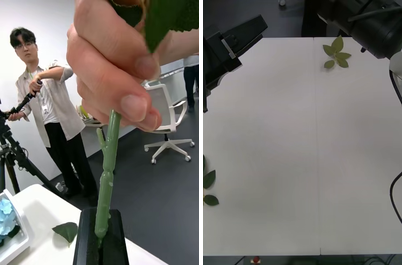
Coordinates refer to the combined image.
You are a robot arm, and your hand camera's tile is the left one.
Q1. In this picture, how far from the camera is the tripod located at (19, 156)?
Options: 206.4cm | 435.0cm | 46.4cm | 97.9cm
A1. 97.9cm

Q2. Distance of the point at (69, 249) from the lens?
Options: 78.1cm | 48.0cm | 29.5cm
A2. 48.0cm

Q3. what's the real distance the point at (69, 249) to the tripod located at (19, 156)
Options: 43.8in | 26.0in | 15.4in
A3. 26.0in

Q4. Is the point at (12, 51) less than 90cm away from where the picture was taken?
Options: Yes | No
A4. No

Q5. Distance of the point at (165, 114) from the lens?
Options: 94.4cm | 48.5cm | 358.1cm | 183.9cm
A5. 183.9cm

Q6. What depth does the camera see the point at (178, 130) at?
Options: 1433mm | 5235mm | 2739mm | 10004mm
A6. 2739mm

